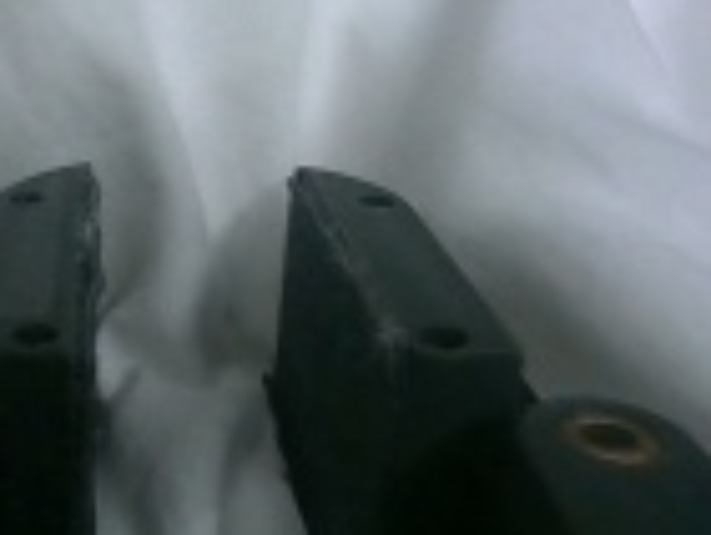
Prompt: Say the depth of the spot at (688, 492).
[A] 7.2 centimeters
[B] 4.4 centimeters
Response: A

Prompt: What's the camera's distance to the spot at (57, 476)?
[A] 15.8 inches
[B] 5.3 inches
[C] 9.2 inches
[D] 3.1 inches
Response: D

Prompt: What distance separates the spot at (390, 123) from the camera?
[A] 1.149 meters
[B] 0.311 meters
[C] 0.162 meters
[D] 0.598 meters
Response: C

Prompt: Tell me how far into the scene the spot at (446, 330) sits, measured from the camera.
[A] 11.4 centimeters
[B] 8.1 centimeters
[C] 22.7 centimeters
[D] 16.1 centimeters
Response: B

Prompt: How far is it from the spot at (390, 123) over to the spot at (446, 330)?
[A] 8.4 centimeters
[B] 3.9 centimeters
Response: A

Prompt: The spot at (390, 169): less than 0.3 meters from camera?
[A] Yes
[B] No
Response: A

